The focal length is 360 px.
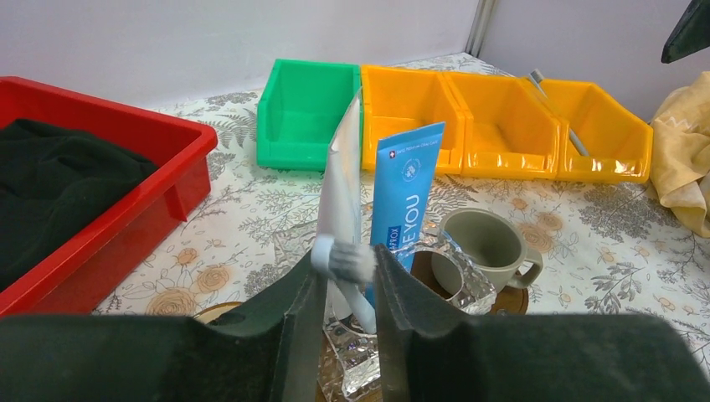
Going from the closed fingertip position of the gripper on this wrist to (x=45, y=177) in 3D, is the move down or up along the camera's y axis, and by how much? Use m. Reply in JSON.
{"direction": "up", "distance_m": 0.041}

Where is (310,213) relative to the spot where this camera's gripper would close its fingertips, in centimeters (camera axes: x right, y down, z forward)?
(-4.9, -0.9, 24.4)

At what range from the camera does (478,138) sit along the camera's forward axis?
0.540 metres

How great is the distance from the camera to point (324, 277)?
0.411 ft

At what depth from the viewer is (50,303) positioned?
24.5cm

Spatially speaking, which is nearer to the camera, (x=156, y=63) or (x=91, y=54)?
(x=91, y=54)

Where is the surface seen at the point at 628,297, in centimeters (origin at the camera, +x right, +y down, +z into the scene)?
(26.1, 8.9, 34.2)

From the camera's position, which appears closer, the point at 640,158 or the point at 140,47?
the point at 640,158

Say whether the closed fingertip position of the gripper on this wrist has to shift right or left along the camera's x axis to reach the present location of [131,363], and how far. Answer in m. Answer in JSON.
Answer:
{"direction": "left", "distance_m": 0.017}

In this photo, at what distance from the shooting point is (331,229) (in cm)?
17.2

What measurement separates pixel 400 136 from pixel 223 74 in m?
0.510

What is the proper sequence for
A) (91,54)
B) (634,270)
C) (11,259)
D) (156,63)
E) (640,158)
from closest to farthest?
1. (11,259)
2. (634,270)
3. (640,158)
4. (91,54)
5. (156,63)

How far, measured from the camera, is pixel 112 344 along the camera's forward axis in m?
0.032

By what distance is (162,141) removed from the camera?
0.379m

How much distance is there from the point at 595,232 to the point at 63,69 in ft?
2.300

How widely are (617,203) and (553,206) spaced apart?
0.092m

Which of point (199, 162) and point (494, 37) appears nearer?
point (199, 162)

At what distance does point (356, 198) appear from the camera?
0.578 feet

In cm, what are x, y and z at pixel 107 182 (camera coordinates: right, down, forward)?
(-18.2, -1.7, 26.0)

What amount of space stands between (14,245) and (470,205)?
1.361 ft

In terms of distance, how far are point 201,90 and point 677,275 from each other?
0.679 meters

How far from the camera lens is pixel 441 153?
425 mm

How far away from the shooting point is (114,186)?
26.4 centimetres

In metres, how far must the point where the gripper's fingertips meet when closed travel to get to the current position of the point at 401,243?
0.079

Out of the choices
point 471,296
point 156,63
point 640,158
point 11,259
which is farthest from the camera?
point 156,63

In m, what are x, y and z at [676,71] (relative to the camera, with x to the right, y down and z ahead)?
(0.525, -0.219, 0.586)
